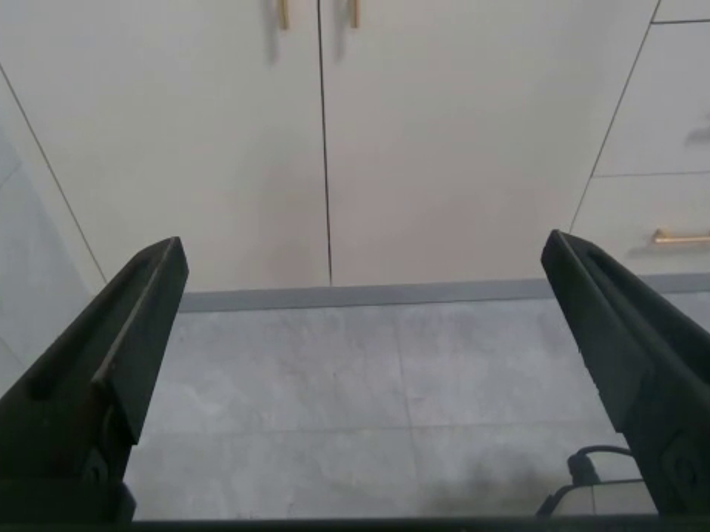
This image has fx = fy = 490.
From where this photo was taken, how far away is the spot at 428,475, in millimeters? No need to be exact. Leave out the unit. 774
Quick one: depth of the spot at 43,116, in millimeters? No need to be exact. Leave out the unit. 635
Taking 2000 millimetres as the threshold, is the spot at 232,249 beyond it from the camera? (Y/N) N
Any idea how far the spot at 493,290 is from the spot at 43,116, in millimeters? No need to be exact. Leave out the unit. 858
